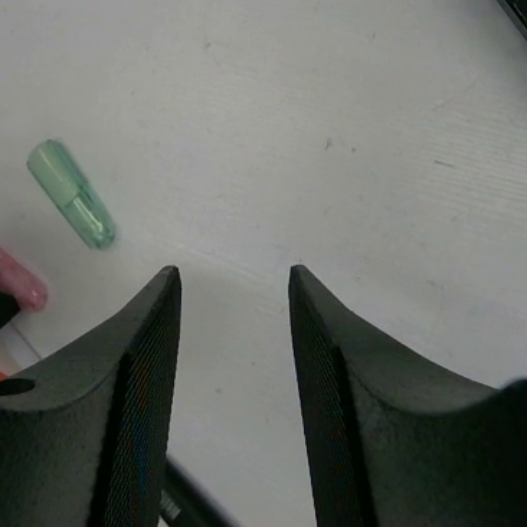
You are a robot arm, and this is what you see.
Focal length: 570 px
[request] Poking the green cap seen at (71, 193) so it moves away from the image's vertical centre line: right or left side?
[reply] right
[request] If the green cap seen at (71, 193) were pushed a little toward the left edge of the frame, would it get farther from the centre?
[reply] yes
